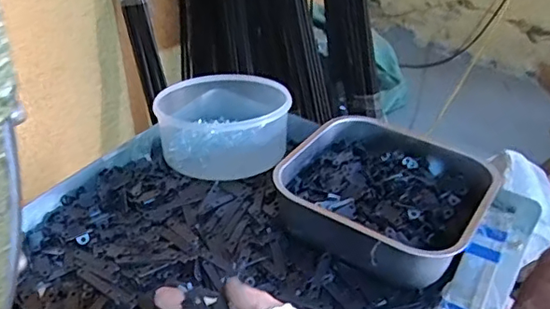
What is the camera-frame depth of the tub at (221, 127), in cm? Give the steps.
Opposite edges: (152, 106), (291, 106)
Actual size across the line of sight ≈ 15.9 cm
Size in the image = 291 - 152 = 139 px
Focal length ≈ 560 px
Distance from the camera = focal length · actual size / size in the image = 560 · 15.9 / 139 = 64.1 cm
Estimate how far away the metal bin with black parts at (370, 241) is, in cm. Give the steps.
Opposite edges: (290, 152), (470, 242)
Actual size across the line of sight ≈ 19.5 cm
Size in the image = √((470 - 290)² + (242 - 152)²) = 201 px
Distance from the camera = focal length · actual size / size in the image = 560 · 19.5 / 201 = 54.3 cm
